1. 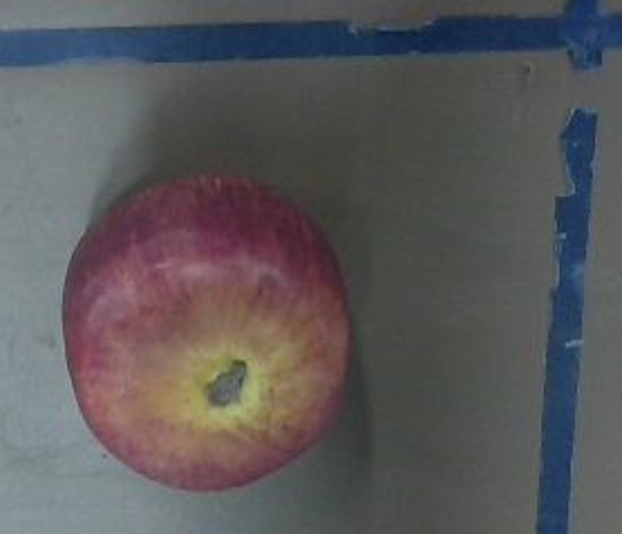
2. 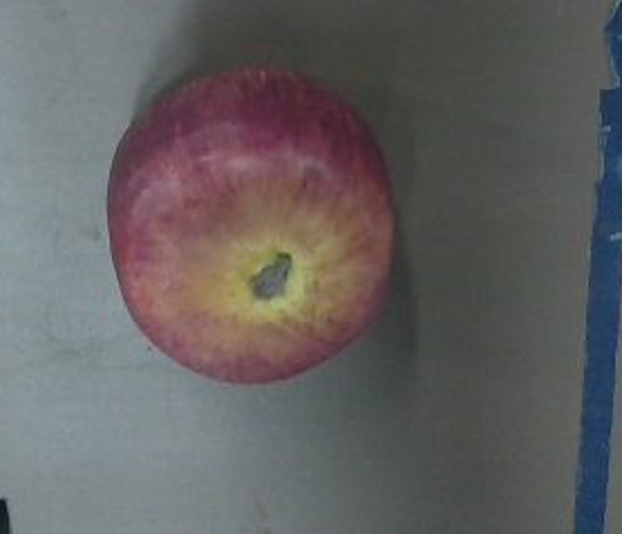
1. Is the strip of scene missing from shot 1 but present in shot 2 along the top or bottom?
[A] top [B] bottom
[B]
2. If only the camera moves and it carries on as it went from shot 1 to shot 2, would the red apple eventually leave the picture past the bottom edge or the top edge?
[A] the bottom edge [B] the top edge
[B]
